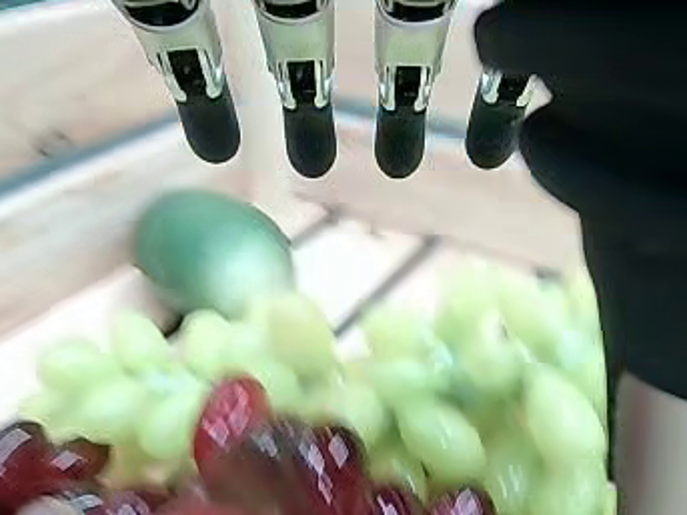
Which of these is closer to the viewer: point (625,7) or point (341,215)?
point (625,7)
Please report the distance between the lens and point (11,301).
27.4 centimeters
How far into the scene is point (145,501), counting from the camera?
12.1 centimeters
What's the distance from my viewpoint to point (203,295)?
27.1 centimeters
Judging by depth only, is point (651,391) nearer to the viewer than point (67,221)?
yes
